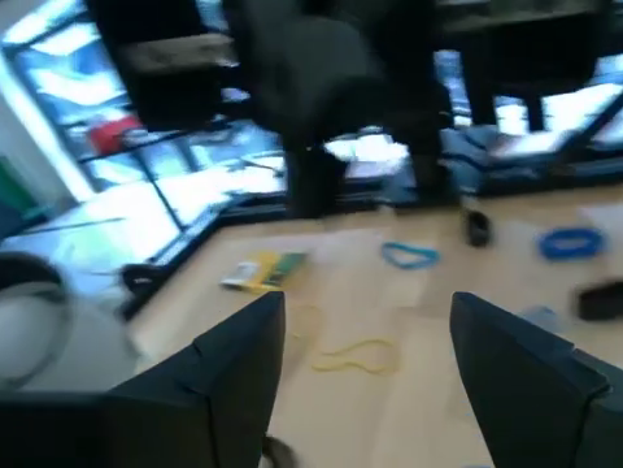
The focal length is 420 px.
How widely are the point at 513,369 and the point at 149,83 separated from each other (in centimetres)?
17.4

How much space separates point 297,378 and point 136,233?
326.6cm

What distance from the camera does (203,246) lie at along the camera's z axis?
690mm

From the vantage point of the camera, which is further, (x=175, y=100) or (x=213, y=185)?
(x=213, y=185)

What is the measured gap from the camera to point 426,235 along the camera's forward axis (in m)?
0.490

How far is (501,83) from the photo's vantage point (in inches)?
6.19

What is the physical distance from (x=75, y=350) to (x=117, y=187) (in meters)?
4.254

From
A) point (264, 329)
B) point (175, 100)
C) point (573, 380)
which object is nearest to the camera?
point (573, 380)

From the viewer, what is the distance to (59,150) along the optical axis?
3.915 m

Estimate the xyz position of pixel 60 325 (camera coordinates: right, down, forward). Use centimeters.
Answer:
(-18.6, 6.8, 31.6)

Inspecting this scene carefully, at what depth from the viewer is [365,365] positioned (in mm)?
356

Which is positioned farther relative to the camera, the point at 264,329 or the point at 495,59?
the point at 495,59

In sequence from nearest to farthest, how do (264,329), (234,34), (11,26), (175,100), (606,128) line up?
1. (264,329)
2. (234,34)
3. (175,100)
4. (606,128)
5. (11,26)

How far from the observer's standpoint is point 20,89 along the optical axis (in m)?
3.677

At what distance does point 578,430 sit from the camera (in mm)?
58

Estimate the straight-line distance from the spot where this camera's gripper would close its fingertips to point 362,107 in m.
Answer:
0.055

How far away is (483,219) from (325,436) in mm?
280

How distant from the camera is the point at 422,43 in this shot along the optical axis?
5.74 inches

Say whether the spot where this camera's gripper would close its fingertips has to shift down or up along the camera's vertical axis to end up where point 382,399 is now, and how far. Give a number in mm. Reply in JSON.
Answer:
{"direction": "down", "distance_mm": 108}

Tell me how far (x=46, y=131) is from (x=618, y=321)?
450.6cm

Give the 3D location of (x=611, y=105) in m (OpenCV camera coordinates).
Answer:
(0.300, -0.128, 0.405)

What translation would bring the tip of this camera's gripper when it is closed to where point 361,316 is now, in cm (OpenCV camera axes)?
(3.5, 6.1, 30.3)

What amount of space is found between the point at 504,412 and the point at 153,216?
3657 millimetres

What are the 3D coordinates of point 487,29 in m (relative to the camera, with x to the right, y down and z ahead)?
(0.065, -0.075, 0.152)

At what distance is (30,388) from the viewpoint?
275 millimetres

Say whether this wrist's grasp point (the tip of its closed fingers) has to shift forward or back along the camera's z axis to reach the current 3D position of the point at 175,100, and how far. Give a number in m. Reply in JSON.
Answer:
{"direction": "forward", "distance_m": 0.078}

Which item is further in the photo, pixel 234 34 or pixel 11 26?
pixel 11 26
